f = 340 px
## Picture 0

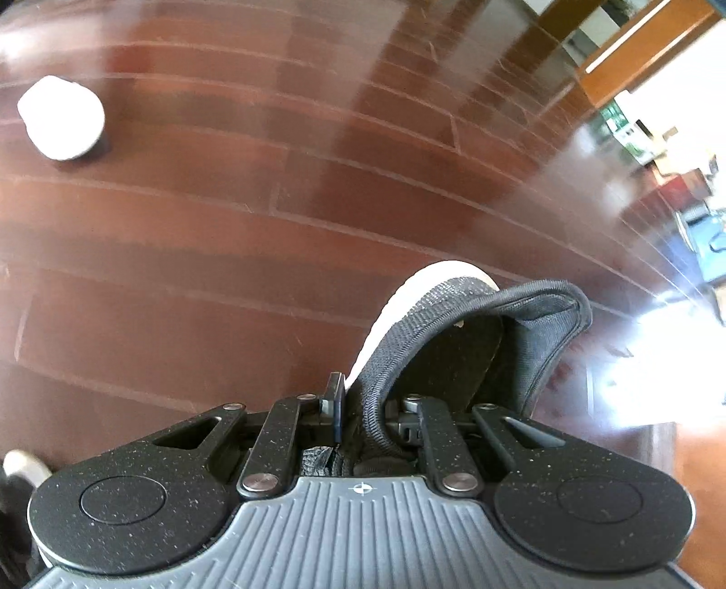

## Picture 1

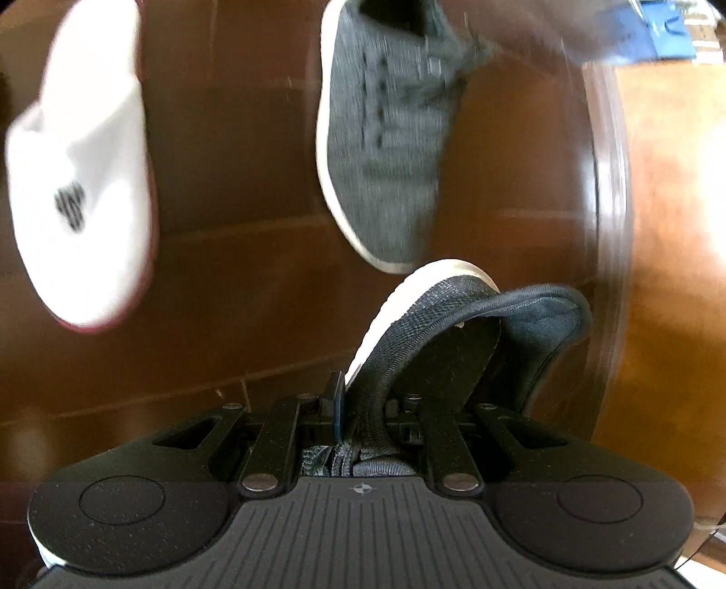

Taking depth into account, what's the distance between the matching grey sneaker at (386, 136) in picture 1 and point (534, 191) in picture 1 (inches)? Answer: It's about 12.4 in.
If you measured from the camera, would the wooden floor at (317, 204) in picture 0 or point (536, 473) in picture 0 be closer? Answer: Looks like point (536, 473) in picture 0.
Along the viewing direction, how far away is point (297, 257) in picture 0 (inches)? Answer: Depth: 17.5 in.
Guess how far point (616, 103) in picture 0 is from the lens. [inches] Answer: 43.0 in, roughly.
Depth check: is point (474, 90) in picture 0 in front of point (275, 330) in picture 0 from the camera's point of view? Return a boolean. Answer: false
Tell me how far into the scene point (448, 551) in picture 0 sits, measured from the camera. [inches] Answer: Roughly 1.9 in.
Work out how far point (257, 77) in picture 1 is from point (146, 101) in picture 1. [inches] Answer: Estimated: 3.8 in.
